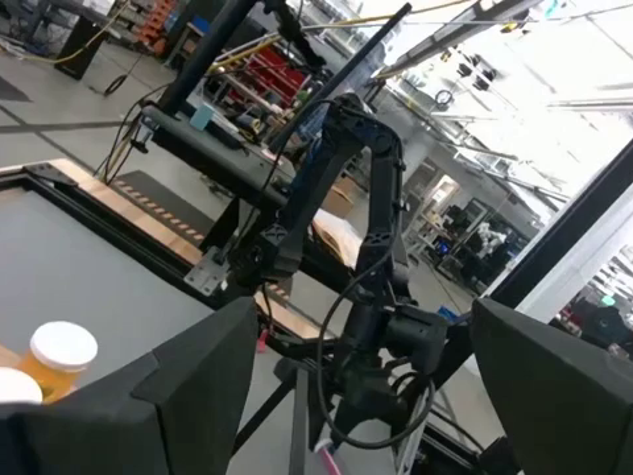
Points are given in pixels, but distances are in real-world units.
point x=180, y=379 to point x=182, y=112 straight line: 107 centimeters
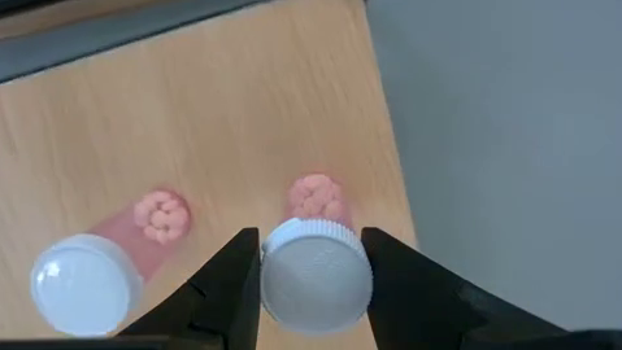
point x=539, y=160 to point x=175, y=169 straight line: 16 centimeters
